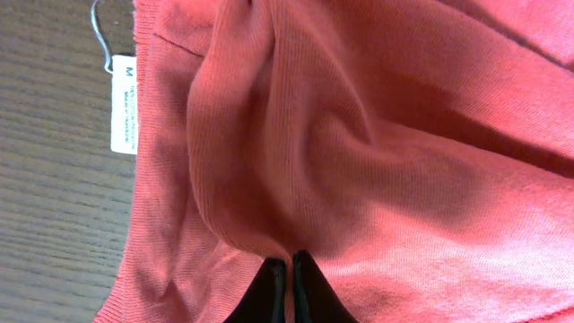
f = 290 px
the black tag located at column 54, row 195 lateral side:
No black tag in view.
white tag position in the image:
column 125, row 102
